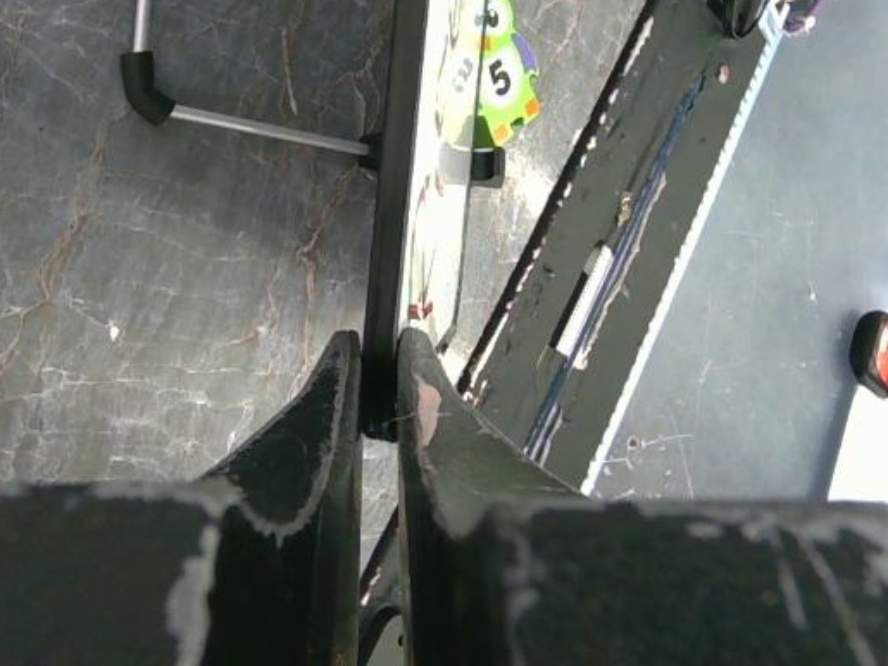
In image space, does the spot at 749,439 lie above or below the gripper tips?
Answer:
below
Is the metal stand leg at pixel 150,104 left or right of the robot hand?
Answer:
left
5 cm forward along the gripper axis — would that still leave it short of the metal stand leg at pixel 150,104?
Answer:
yes
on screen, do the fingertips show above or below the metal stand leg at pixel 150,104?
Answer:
below
